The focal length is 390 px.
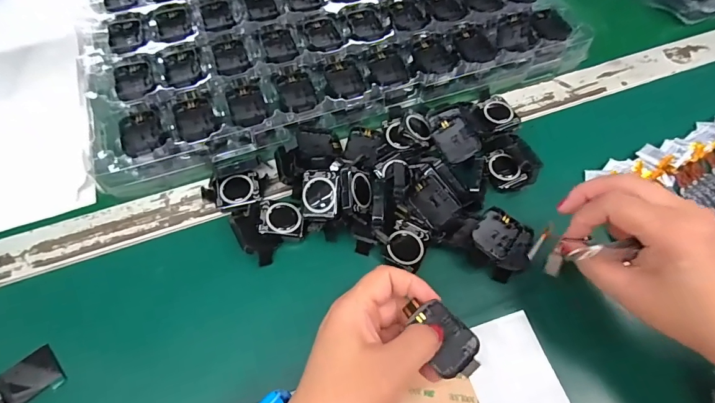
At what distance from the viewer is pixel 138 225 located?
1.085 ft

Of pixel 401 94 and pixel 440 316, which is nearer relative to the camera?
pixel 440 316

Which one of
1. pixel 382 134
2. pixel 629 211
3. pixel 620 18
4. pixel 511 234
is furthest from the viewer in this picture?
pixel 620 18

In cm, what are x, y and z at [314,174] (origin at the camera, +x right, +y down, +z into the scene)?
(-3.4, -2.1, 31.4)

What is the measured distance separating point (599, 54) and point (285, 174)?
571 mm

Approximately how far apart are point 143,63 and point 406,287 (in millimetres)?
328

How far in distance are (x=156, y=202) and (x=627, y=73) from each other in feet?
1.640

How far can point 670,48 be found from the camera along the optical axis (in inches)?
17.56

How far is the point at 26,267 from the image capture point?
0.312 metres

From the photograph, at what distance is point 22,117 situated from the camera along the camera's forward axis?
0.457 meters

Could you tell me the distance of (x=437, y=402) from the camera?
270 mm

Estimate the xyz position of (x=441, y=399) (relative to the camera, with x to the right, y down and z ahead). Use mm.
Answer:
(59, 138, 271)

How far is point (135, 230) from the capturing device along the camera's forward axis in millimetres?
328

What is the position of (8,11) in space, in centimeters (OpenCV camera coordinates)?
(-41.3, -22.5, 47.2)

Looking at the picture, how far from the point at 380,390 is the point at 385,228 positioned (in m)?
0.127

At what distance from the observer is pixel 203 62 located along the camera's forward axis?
1.254 ft

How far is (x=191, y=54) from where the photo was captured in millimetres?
387

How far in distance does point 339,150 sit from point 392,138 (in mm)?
51

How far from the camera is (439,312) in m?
0.248

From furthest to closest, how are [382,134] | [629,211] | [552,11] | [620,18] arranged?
[620,18] → [552,11] → [382,134] → [629,211]

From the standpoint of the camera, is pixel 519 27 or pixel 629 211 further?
pixel 519 27

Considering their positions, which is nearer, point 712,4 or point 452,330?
point 452,330

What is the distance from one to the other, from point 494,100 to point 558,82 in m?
0.085
